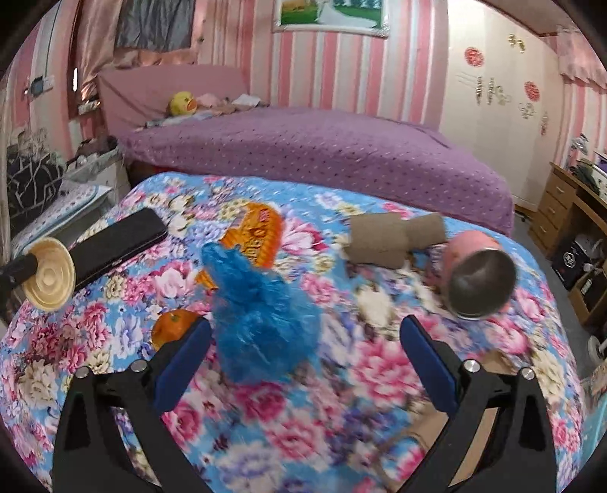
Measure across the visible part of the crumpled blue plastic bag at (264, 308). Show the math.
True size: about 6.5 cm
Edges: (213, 318), (312, 300)
Size in pixels = sqrt((312 - 213)^2 + (318 - 300)^2) = 101 px
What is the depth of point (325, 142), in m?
0.813
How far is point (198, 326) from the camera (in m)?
0.093
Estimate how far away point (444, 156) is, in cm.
79.0
